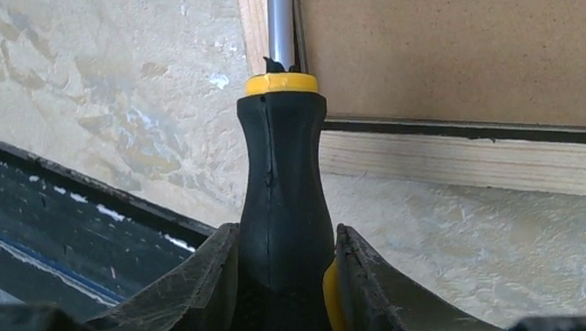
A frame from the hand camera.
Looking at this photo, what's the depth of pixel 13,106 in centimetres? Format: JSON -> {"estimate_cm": 25.5}
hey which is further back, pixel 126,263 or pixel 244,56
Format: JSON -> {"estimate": "pixel 126,263"}
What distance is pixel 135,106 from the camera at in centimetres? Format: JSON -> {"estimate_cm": 21.6}
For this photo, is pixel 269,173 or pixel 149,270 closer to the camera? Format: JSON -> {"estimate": "pixel 269,173"}
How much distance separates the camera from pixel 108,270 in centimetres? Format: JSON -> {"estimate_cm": 28.4}
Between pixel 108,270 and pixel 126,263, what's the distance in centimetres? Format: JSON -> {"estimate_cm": 1.9}
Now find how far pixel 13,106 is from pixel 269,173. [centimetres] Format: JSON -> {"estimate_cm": 19.6}
